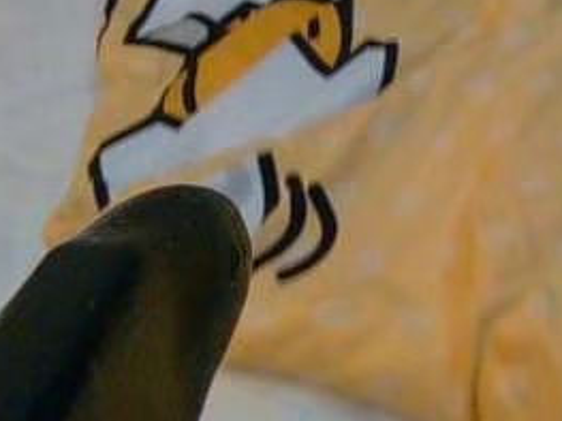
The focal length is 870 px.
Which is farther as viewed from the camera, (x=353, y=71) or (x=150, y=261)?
(x=353, y=71)

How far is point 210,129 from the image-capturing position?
1.214ft

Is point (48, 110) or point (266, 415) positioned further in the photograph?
point (48, 110)

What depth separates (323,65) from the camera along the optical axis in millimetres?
372

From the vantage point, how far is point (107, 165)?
1.249ft

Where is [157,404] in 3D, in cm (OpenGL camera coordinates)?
(-1.1, -1.7, -8.1)

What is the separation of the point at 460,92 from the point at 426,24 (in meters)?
0.051

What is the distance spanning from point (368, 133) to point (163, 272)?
0.259 metres

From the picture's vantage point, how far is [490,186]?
298mm

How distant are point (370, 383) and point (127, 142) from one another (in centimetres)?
16.7

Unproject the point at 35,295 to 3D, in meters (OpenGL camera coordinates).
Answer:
(-0.020, -0.007, -0.077)

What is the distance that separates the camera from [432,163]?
313 mm

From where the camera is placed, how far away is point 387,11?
0.384m

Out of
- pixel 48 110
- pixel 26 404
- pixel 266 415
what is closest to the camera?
pixel 26 404

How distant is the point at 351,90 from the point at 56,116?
0.153m

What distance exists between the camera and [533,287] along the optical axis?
0.878 feet

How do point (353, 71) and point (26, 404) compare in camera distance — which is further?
point (353, 71)

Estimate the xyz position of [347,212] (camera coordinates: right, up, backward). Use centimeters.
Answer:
(2.4, -0.1, -31.3)

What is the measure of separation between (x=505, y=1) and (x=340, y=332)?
170 mm

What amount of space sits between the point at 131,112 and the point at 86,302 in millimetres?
334

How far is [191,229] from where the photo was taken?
3.64 inches

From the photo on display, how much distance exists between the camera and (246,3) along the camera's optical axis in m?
0.426

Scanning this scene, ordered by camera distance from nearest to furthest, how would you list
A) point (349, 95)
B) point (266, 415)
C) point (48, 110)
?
point (266, 415), point (349, 95), point (48, 110)
